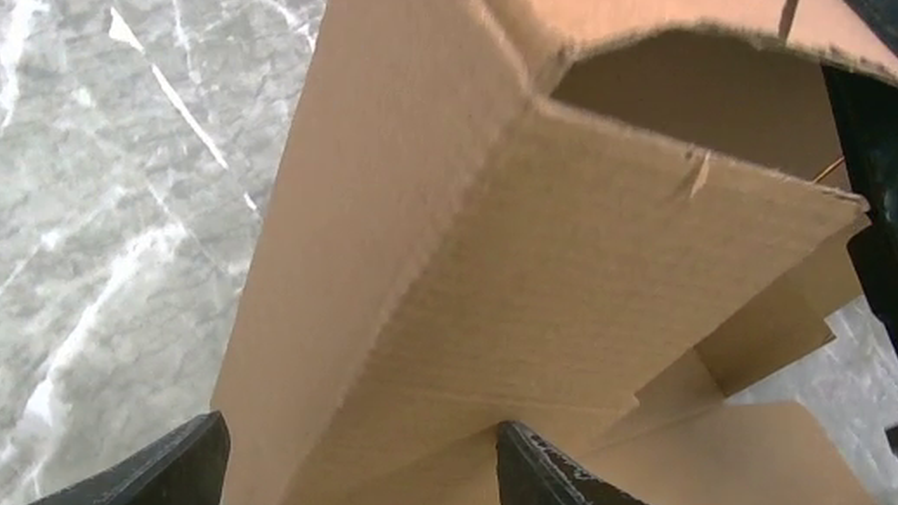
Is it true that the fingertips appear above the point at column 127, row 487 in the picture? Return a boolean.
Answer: true
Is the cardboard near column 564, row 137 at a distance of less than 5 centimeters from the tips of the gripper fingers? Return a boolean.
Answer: false
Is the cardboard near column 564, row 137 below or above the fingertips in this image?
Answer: above
